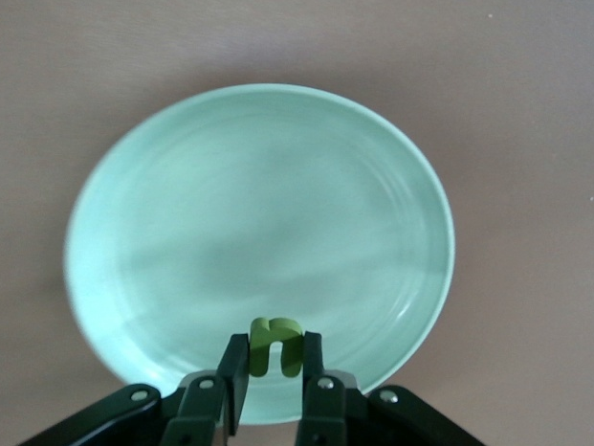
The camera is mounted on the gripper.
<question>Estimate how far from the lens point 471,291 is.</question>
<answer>24.2 cm.</answer>
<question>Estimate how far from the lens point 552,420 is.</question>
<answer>29.9 cm.</answer>
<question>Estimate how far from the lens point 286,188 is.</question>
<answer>19.7 cm.</answer>
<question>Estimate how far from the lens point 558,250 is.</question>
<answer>23.8 cm.</answer>
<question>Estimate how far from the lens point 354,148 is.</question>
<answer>18.9 cm.</answer>
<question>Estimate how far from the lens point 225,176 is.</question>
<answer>19.1 cm.</answer>
